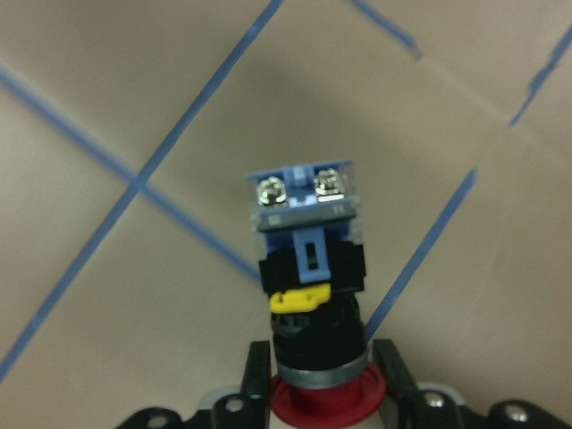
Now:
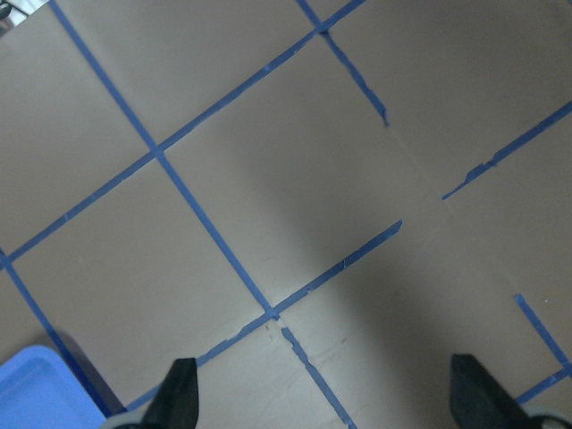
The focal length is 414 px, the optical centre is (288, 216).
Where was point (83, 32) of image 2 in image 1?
out of view
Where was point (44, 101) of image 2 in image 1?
out of view
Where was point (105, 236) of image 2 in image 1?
[87, 366]
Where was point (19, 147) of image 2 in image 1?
out of view
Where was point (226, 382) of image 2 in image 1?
out of view
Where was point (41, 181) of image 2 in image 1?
out of view
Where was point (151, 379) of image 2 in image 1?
out of view
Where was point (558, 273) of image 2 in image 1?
out of view
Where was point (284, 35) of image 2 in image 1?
[220, 37]
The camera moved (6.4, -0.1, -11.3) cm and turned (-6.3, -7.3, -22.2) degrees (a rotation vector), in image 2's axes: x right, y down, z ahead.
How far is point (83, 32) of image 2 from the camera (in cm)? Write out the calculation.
In image 1: out of view, so can't triangulate
Depth ≈ 50.6 cm
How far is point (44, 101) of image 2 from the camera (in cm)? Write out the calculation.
In image 1: out of view, so can't triangulate
Depth ≈ 51.0 cm
